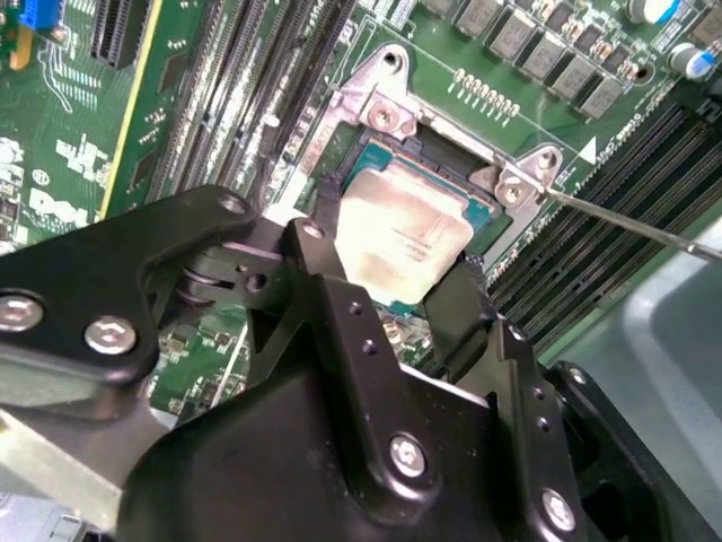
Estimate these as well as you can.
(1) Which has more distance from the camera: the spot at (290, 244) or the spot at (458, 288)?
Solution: the spot at (458, 288)
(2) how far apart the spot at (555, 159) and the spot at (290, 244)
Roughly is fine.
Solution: approx. 9 centimeters
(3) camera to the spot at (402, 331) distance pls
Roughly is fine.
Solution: approx. 17 centimeters
